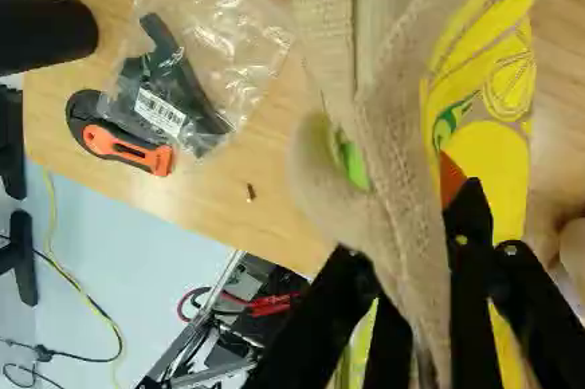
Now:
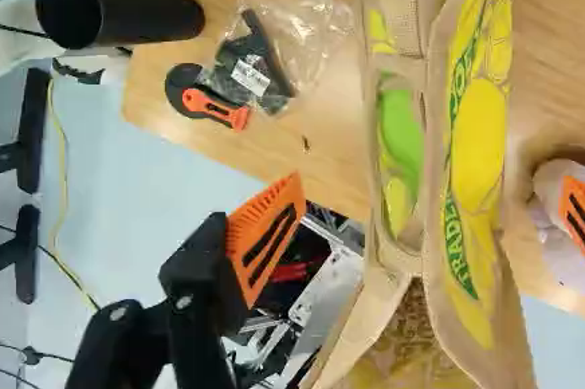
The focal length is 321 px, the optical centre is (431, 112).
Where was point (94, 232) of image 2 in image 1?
[86, 238]
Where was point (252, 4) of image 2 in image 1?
[155, 7]
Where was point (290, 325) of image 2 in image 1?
hidden
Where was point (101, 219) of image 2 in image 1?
[91, 225]
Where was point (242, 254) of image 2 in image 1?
moved
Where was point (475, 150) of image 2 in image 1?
hidden
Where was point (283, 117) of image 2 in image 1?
[216, 159]
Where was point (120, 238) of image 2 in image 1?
[112, 243]
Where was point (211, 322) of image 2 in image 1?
on the gripper
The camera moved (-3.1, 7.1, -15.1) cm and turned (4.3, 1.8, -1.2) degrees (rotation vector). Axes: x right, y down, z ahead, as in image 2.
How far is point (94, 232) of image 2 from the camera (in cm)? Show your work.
In image 1: (86, 238)
Lens distortion: too large to triangulate
Estimated depth: about 142.0 cm
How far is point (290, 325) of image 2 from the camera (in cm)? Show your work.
In image 1: hidden, so can't triangulate
Estimated depth: about 78.2 cm
